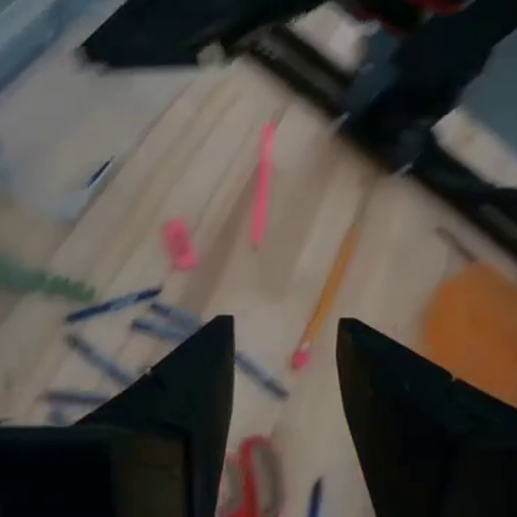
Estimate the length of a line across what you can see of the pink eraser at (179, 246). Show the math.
Physical span ≈ 5.2 cm
Edges: (171, 220), (187, 269)
Span in pixels = √((187 − 171)² + (269 − 220)²) = 52 px
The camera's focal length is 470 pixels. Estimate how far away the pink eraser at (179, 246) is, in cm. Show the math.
Distance from the camera = focal length × physical span ÷ span in pixels = 470 × 5.2 ÷ 52 = 47.0 cm
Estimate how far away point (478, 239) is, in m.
0.651
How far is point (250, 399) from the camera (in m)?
0.441
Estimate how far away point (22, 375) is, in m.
0.367
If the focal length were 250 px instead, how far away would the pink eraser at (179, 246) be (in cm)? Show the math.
Distance from the camera = focal length × physical span ÷ span in pixels = 250 × 5.2 ÷ 52 = 25.0 cm
